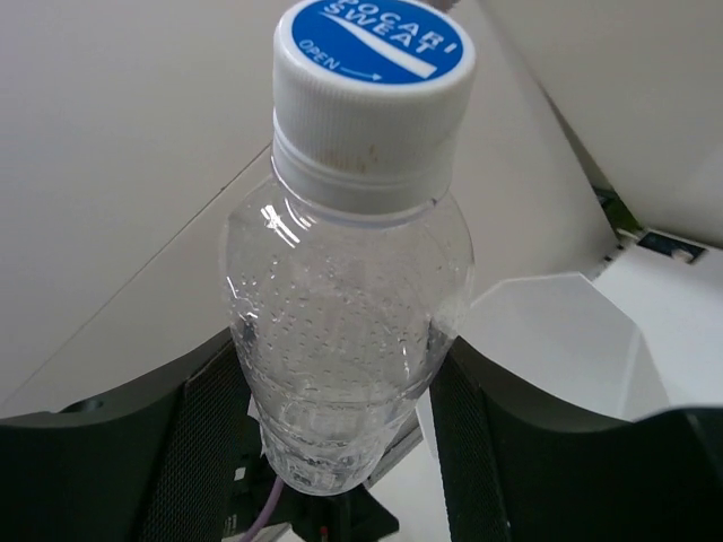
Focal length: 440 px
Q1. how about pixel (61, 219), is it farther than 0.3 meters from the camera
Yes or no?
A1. Yes

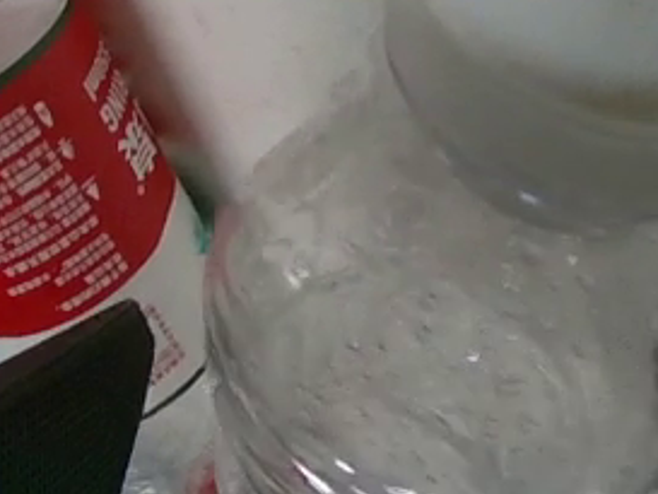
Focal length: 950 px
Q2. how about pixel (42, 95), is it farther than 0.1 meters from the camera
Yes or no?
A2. Yes

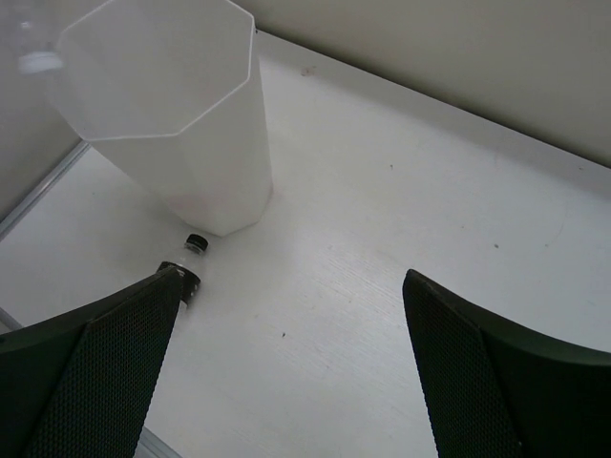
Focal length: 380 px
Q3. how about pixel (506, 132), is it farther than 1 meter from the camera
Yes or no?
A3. No

